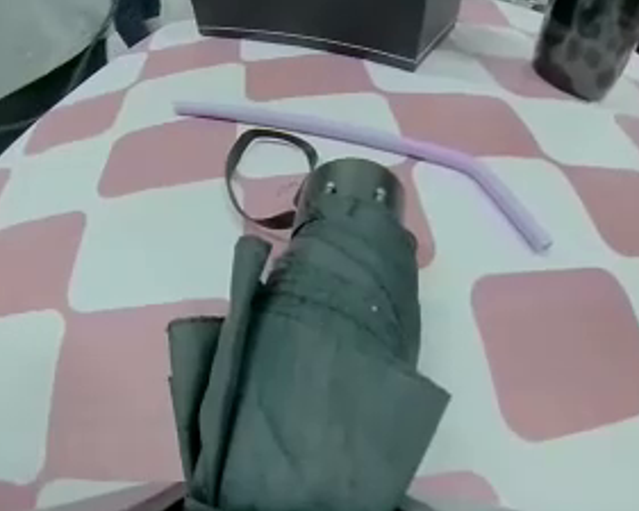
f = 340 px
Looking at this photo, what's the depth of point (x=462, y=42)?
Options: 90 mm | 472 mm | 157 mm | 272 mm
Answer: 272 mm
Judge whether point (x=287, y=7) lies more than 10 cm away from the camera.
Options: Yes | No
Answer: Yes
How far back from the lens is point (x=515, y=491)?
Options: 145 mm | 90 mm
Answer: 90 mm
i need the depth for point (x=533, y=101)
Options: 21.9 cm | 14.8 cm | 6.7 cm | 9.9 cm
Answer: 21.9 cm
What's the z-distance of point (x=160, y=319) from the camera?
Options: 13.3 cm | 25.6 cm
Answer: 13.3 cm
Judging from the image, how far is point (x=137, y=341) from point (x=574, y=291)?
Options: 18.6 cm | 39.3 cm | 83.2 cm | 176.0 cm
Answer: 18.6 cm
